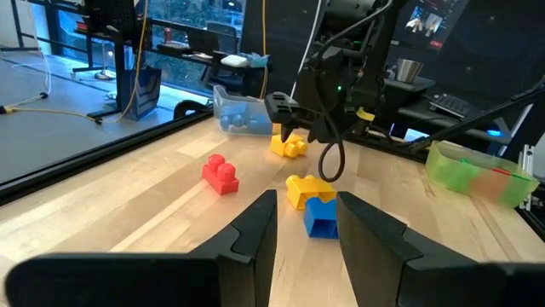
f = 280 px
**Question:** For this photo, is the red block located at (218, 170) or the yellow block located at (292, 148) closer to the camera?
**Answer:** red block

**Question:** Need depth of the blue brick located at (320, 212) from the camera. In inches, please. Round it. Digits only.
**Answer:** 14

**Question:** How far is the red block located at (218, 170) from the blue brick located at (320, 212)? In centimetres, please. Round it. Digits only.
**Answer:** 16

